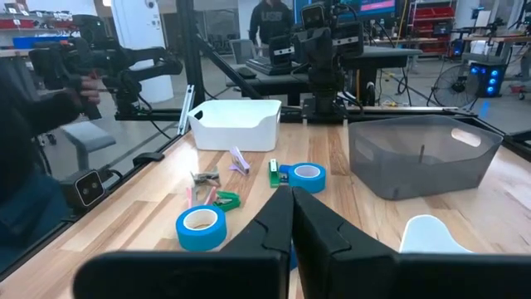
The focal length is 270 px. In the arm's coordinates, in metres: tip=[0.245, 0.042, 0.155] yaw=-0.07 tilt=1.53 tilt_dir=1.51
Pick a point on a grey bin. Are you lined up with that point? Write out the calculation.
Grey bin: at (423, 169)
Where the gripper would land if it went straight down: below the image
Gap right in the image ≈ 0.208 m
Gap up in the image ≈ 0.249 m
Image right, in the arm's axes = (cos(yaw), sin(yaw)) = (cos(-0.07), sin(-0.07)) = (0.998, -0.070)
Image up, in the arm's axes = (-sin(yaw), cos(yaw)) = (0.070, 0.998)
Move = gap right × image right + gap up × image up = 0.208 × (0.998, -0.070) + 0.249 × (0.070, 0.998) = (0.225, 0.234) m
New position = tip + move = (0.245, 0.042) + (0.225, 0.234) = (0.470, 0.276) m
Distance to move = √(0.225² + 0.234²) = 0.325 m
Lined up (within 0.02 m)? 0.325 ≥ 0.02, so no
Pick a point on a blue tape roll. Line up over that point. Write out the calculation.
Blue tape roll: at (200, 239)
Where the gripper would land if it went straight down: below the image
Gap right in the image ≈ -0.092 m
Gap up in the image ≈ 0.158 m
Image right, in the arm's axes = (cos(yaw), sin(yaw)) = (cos(-0.07), sin(-0.07)) = (0.998, -0.070)
Image up, in the arm's axes = (-sin(yaw), cos(yaw)) = (0.070, 0.998)
Move = gap right × image right + gap up × image up = -0.092 × (0.998, -0.070) + 0.158 × (0.070, 0.998) = (-0.081, 0.164) m
New position = tip + move = (0.245, 0.042) + (-0.081, 0.164) = (0.164, 0.206) m
Distance to move = √((-0.081)² + 0.164²) = 0.183 m
Lined up before the move (within 0.02 m)? 0.183 ≥ 0.02, so no
